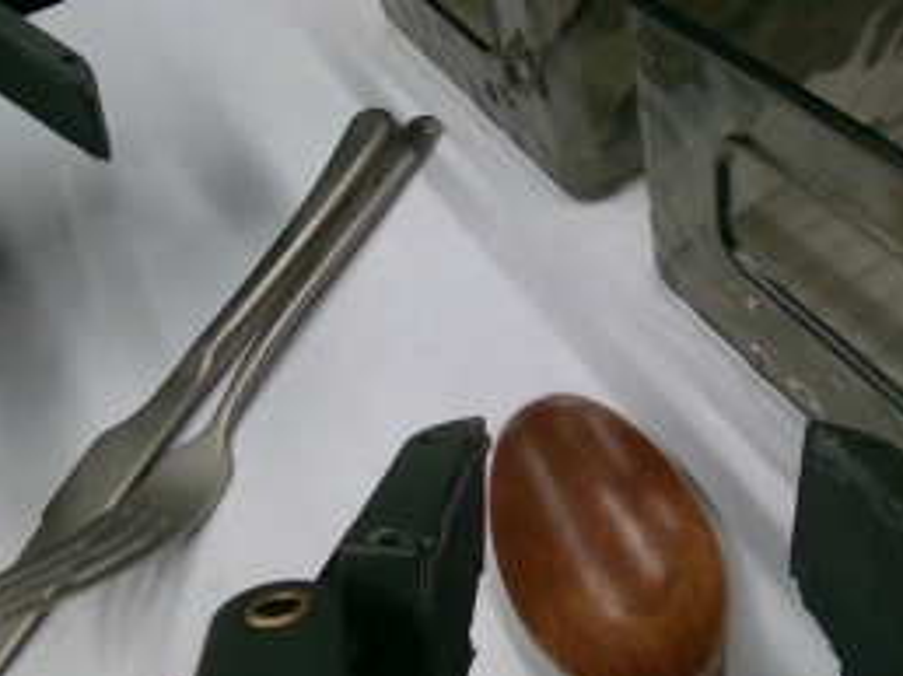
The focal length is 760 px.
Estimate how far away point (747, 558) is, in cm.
15.5
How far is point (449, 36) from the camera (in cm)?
24.3
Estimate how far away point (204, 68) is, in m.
0.310
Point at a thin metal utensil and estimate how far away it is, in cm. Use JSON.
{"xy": [173, 499], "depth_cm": 18.7}
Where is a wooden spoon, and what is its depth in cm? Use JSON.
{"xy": [600, 530], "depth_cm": 14.5}
